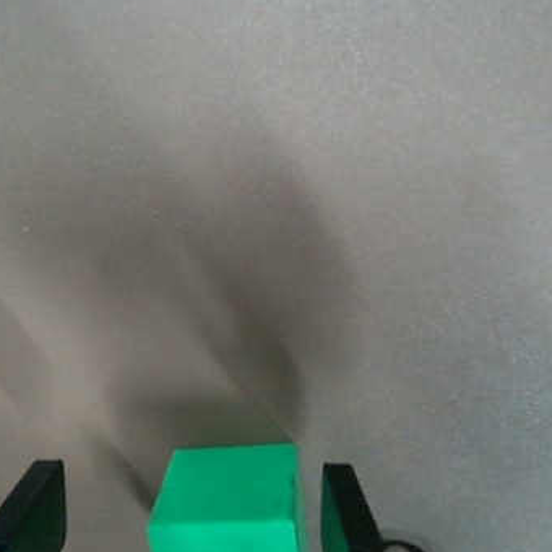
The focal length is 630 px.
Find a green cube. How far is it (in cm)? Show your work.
Position in the image: (228, 539)
Edges: (152, 551), (301, 542)
Apparent size = √((301 - 152)² + (551 - 542)²) = 149 px
Actual size ≈ 3.0 cm
Depth = focal length × actual size / apparent size = 630 × 3.0 / 149 = 12.7 cm
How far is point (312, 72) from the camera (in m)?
0.134
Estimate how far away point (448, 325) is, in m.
0.145
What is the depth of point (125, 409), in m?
0.160
